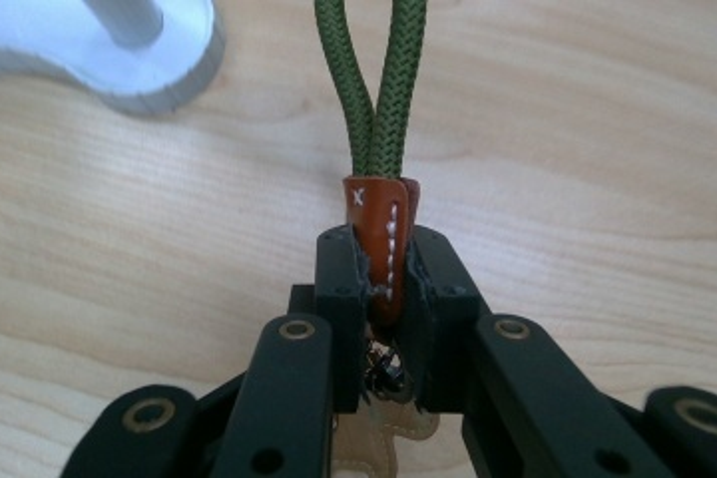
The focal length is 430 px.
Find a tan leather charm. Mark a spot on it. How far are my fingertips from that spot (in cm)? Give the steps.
Where the fingertips would meet: pixel (377, 263), depth ≈ 11.2 cm
Tan leather charm: pixel (381, 198), depth ≈ 8.9 cm
Forward = object depth − fingertip depth = 8.9 − 11.2 = -2.3 cm
Right of the fingertips ≈ -0.1 cm
Down from the fingertips ≈ -1.5 cm
Straight-line distance = √(forward² + right² + down²) = √((-2.3)² + (-0.1)² + (-1.5)²) = 2.7 cm
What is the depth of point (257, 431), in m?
0.05
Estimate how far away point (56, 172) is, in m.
0.16
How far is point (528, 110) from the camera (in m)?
0.17
